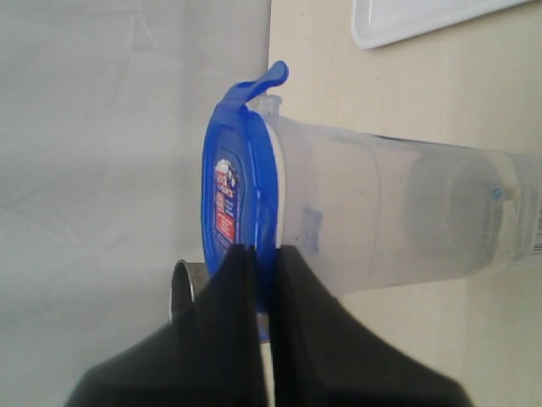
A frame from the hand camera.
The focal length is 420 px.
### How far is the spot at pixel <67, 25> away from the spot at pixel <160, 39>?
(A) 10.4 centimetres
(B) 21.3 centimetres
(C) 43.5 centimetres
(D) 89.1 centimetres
A

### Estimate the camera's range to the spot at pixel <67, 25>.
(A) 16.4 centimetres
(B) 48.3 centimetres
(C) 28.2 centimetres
B

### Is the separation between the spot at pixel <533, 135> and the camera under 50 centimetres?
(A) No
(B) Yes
B

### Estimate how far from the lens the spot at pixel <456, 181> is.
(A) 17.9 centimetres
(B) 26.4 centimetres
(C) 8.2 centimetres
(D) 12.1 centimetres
A

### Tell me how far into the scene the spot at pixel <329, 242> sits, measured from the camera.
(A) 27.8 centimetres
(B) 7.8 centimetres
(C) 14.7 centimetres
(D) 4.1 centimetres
C

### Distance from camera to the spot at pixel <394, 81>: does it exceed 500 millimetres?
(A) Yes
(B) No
B

